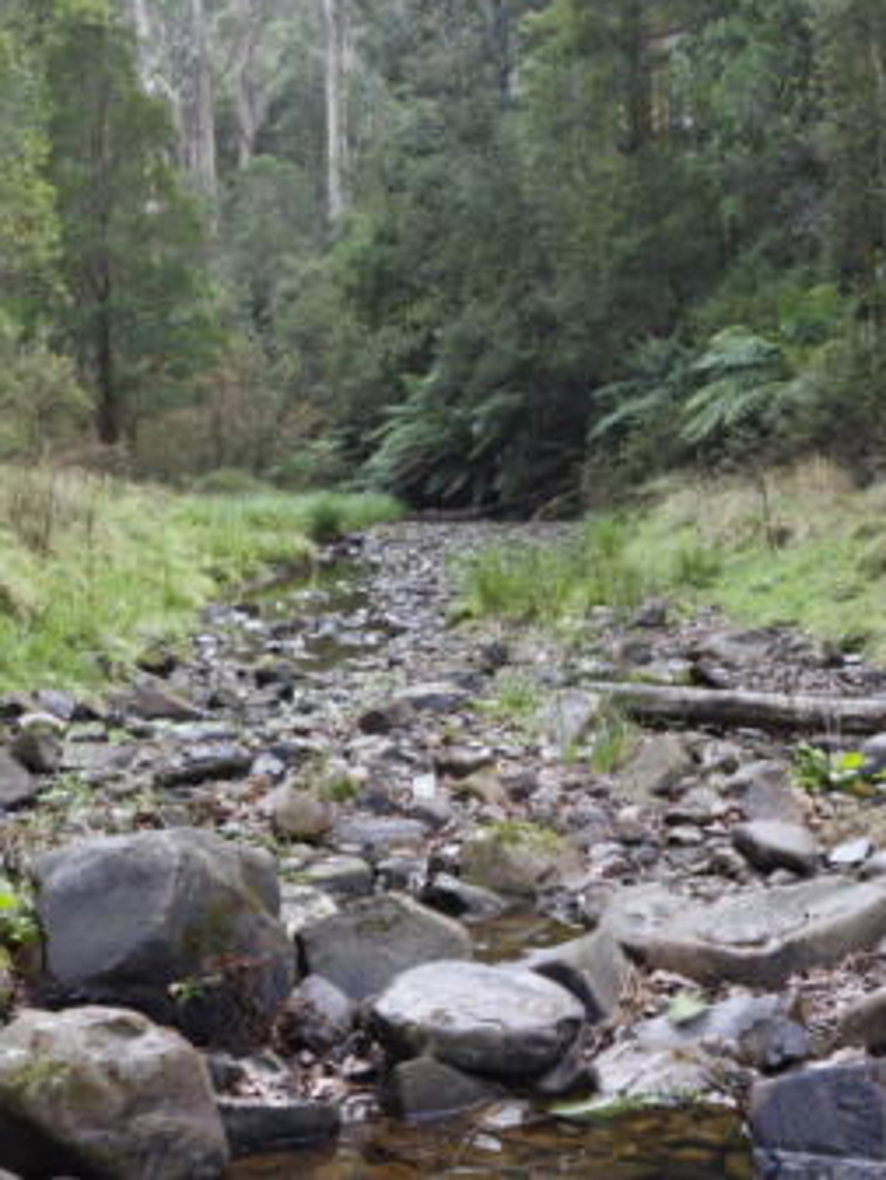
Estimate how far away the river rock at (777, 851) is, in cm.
484.6
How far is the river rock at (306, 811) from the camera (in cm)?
533.4
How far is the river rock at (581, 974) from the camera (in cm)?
377.1
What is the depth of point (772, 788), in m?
5.477
